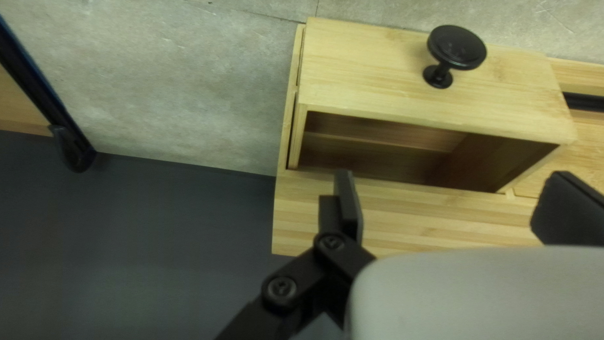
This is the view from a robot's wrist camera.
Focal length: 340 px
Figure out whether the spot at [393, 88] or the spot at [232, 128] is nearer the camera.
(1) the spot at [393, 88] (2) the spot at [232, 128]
(1)
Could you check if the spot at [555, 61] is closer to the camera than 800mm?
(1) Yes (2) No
(1)
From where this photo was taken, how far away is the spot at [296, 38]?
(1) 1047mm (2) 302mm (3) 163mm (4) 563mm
(2)
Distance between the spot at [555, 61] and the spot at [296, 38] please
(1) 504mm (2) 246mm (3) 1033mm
(2)
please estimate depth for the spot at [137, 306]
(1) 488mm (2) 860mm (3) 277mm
(1)
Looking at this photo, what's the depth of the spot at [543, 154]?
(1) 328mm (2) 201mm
(2)
